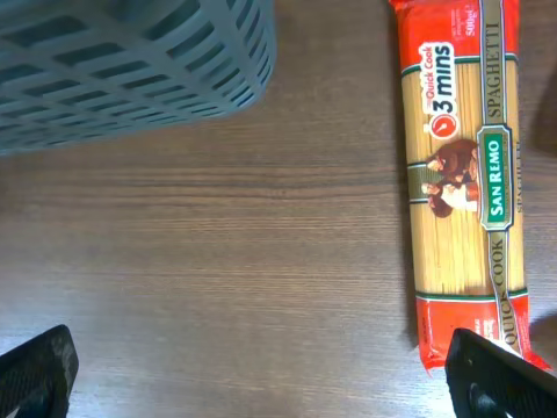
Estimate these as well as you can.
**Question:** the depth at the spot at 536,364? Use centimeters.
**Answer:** 29.0 cm

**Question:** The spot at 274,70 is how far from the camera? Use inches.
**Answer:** 13.6 in

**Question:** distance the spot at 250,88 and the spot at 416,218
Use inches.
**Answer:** 6.5 in

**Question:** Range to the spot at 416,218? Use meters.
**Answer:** 0.308 m

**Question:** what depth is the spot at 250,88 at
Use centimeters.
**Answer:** 27.6 cm

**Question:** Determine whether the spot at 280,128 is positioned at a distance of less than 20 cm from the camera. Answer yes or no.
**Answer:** no

